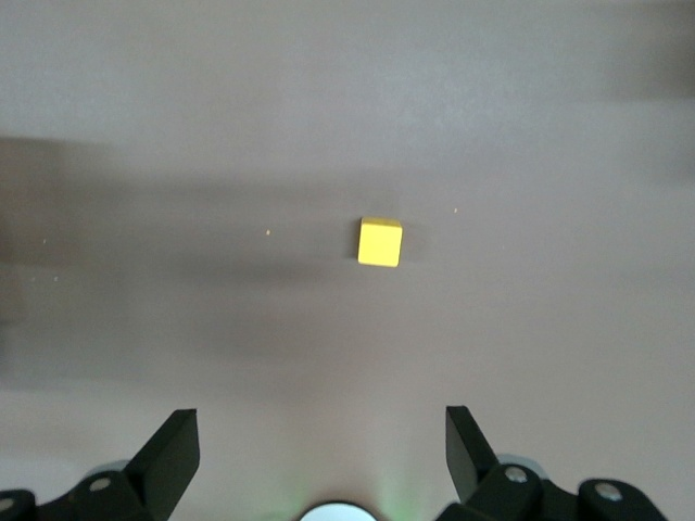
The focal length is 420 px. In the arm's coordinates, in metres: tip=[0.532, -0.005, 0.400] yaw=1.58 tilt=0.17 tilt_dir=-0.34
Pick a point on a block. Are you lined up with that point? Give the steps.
Block: at (379, 240)
Going straight down, the gripper lands at: (356, 223)
Error right in the picture ≈ 0.029 m
Error up in the picture ≈ -0.012 m
Picture right, in the arm's axes = (cos(yaw), sin(yaw)) = (cos(1.58), sin(1.58)) = (-0.009, 1.000)
Picture up, in the arm's axes = (-sin(yaw), cos(yaw)) = (-1.000, -0.009)
Move = error right · picture right + error up · picture up = 0.029 · (-0.009, 1.000) + (-0.012) · (-1.000, -0.009) = (0.012, 0.029) m
New position = tip + move = (0.532, -0.005) + (0.012, 0.029) = (0.544, 0.024) m
Distance to move = √(0.012² + 0.029²) = 0.031 m
Lined up (within 0.02 m)? 0.031 ≥ 0.02, so no
